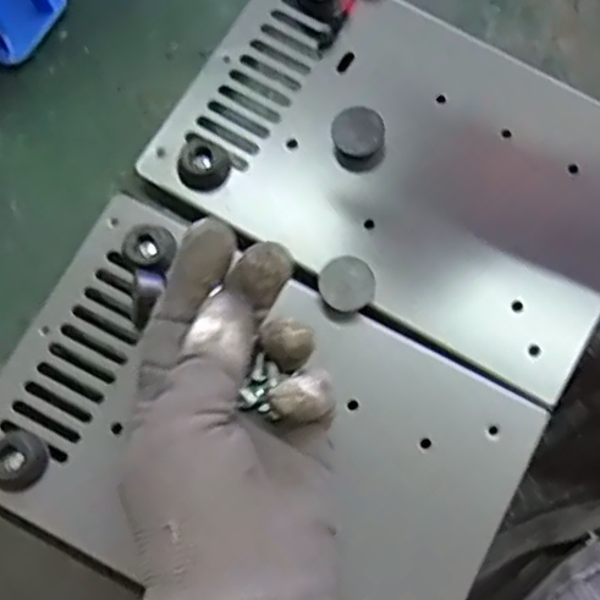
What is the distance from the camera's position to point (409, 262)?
377 mm

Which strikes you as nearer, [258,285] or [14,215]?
[258,285]

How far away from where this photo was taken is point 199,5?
433 mm

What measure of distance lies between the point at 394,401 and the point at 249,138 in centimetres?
14.7

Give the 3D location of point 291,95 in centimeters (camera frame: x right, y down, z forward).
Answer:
(-0.4, -10.2, 40.1)

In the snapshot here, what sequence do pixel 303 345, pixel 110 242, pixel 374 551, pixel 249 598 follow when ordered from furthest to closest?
pixel 110 242
pixel 374 551
pixel 303 345
pixel 249 598

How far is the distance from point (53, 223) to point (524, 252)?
0.233 metres

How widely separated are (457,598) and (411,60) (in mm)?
257

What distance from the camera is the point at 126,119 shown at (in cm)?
41.9

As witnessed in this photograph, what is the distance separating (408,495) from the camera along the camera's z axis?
1.160 feet

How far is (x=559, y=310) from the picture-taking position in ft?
1.200

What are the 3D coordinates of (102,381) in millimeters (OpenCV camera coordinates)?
(-90, 38, 372)

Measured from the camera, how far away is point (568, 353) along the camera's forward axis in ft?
1.177

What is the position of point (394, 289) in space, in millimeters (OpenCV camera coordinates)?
(44, -5, 373)

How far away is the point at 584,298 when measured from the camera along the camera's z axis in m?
0.365

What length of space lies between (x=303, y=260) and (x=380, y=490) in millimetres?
112

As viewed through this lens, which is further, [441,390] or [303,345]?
[441,390]

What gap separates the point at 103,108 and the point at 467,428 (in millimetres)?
245

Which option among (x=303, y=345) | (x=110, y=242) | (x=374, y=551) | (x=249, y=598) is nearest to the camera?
(x=249, y=598)

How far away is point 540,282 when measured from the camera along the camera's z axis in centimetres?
37.1

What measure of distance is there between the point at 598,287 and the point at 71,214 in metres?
0.260

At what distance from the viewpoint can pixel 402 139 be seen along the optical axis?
38.9 cm

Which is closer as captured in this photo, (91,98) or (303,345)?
(303,345)
